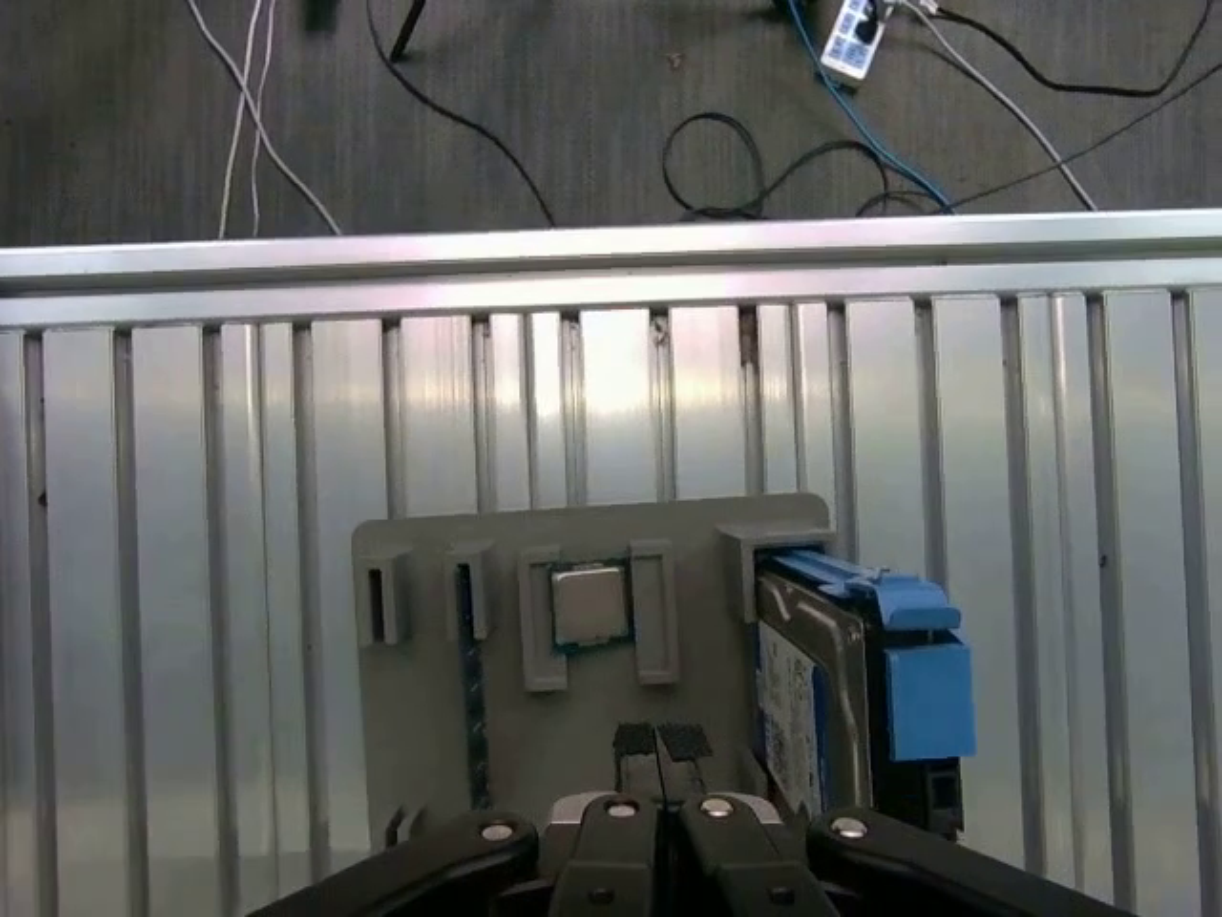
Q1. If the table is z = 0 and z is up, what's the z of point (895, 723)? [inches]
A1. 6.4 inches

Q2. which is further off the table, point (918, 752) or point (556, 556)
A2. Point (918, 752)

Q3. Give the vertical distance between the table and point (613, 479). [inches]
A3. 0.0 inches

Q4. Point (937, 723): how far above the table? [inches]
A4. 6.3 inches

